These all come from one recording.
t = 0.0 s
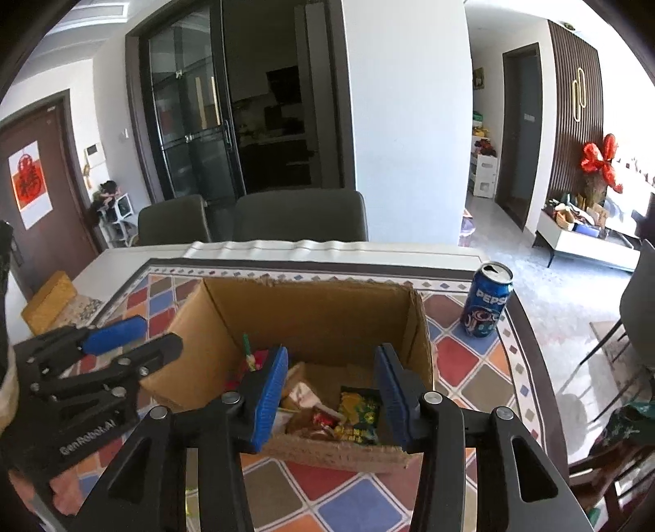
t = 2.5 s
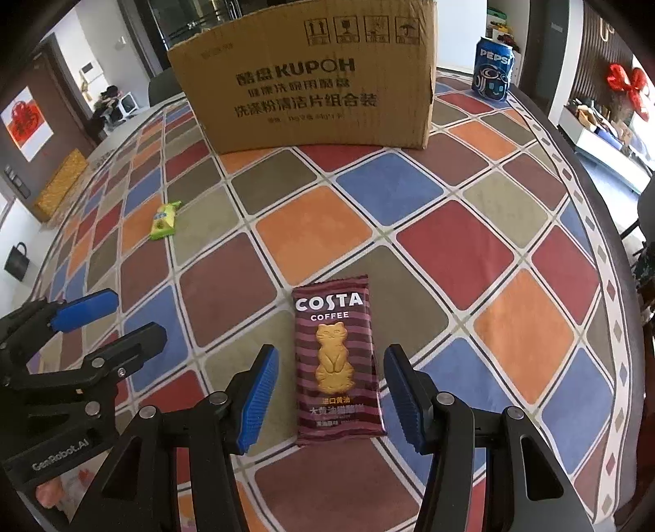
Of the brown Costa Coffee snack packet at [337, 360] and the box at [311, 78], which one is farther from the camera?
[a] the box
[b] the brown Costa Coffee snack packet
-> [a] the box
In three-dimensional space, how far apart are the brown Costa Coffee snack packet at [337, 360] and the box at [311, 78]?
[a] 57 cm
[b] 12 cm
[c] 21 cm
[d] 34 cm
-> [c] 21 cm
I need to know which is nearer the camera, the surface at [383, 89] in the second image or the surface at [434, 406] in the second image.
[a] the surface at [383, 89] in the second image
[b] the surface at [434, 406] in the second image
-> [b] the surface at [434, 406] in the second image
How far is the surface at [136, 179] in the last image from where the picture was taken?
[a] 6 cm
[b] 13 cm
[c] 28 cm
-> [c] 28 cm
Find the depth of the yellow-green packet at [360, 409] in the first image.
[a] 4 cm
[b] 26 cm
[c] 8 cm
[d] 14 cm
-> [b] 26 cm
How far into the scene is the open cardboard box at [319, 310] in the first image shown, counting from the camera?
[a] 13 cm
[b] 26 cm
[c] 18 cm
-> [b] 26 cm
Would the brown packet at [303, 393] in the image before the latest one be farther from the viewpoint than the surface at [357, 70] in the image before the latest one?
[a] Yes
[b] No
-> [b] No
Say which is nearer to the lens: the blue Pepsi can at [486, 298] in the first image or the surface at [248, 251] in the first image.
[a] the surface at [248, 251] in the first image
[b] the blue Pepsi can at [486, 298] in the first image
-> [b] the blue Pepsi can at [486, 298] in the first image
